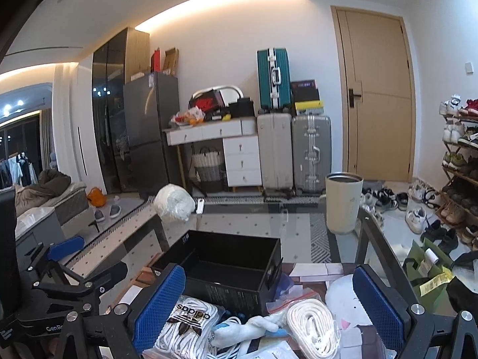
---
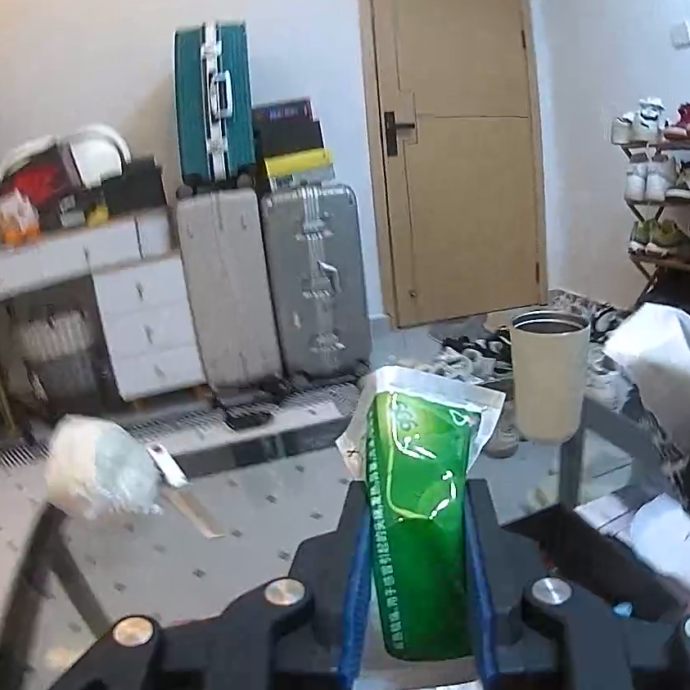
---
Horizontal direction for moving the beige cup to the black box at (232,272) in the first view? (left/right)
left
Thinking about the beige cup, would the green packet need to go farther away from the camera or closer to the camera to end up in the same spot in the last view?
farther
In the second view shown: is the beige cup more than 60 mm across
Yep.
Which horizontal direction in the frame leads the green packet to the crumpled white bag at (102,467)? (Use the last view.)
left
